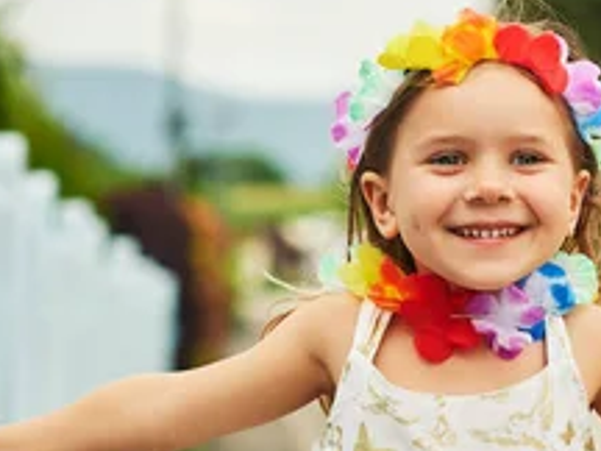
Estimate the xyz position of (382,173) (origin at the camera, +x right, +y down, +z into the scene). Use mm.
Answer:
(112, -70, 3471)

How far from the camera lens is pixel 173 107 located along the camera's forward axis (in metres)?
35.0

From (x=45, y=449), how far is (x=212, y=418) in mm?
232

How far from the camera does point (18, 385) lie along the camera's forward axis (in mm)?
8305

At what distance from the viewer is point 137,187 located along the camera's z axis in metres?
27.4

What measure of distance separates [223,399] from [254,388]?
0.14 feet

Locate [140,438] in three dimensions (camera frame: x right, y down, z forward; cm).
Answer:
(-22, 29, 346)

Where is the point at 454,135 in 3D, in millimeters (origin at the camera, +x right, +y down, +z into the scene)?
(201, -118, 3309)

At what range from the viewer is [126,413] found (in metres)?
3.48

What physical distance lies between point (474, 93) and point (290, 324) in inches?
16.4

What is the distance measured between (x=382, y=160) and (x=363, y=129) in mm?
51

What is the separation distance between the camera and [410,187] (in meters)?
3.32

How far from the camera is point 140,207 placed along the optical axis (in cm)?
2527

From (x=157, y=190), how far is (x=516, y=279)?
75.8 feet

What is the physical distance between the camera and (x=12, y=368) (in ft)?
26.7

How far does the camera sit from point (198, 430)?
3.48 meters

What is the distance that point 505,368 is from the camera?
3364 millimetres

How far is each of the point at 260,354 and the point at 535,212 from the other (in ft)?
1.43
